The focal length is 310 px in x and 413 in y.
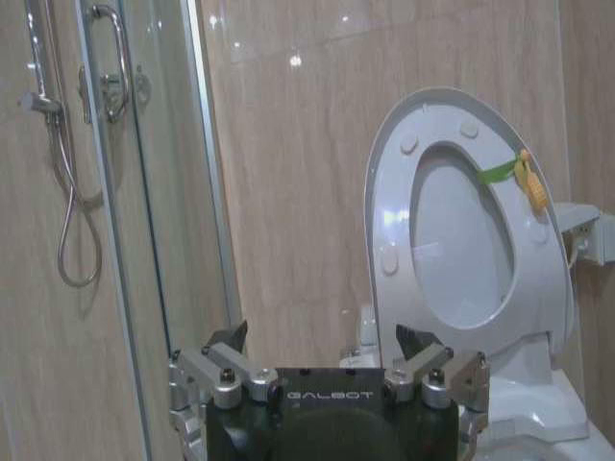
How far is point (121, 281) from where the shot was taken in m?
0.65

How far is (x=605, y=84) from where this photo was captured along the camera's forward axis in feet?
2.64

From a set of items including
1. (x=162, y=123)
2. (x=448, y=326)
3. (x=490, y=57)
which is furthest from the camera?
(x=490, y=57)

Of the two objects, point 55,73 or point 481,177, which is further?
point 55,73

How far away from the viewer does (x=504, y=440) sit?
627mm

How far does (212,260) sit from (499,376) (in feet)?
2.64

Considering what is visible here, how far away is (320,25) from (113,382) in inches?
44.64

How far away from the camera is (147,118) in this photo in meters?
0.76

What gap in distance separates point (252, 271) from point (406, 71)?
0.69 meters

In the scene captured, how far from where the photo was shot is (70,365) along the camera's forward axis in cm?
108.6

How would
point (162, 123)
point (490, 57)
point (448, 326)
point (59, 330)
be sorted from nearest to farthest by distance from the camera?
1. point (448, 326)
2. point (162, 123)
3. point (490, 57)
4. point (59, 330)

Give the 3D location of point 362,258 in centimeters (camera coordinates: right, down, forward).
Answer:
(17.8, 6.1, 100.7)

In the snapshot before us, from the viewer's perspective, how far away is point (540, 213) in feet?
2.04

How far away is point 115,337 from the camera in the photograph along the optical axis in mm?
1068

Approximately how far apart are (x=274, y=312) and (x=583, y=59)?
1069 millimetres

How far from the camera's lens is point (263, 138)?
1.01 metres

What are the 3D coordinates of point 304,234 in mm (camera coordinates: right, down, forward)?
(-12, 2, 1021)

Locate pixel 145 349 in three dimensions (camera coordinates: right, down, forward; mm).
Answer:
(-340, 182, 652)

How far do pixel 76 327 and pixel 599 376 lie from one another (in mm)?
1703

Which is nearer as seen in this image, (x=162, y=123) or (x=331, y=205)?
(x=162, y=123)

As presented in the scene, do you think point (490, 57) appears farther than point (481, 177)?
Yes

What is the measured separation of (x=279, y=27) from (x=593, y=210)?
99.4 cm

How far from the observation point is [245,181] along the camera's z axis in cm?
102.7
